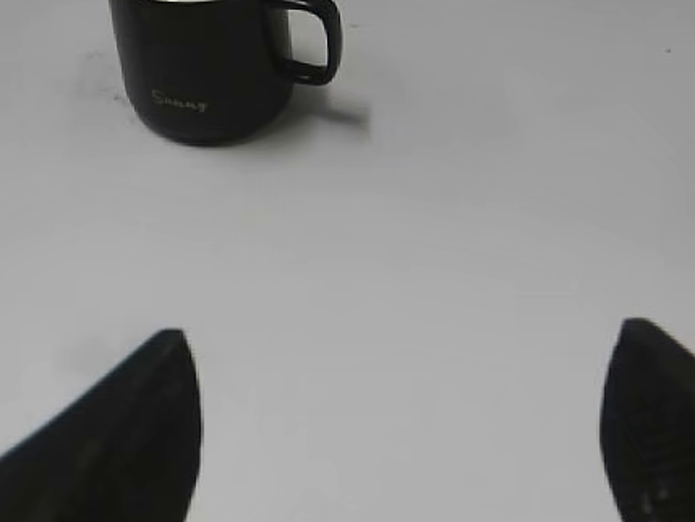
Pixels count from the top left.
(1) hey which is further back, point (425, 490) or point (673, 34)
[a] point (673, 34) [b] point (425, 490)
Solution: a
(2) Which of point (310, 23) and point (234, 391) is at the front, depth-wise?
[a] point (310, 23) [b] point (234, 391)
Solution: b
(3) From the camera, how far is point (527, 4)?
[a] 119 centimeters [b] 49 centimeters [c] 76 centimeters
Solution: b
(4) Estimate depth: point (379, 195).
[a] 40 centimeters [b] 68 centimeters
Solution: a
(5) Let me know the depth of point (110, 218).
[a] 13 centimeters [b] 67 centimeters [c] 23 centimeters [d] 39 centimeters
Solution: d
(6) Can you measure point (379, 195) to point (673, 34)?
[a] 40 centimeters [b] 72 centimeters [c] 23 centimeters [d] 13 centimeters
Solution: c
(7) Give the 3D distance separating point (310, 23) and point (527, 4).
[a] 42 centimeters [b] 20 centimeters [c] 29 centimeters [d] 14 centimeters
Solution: d
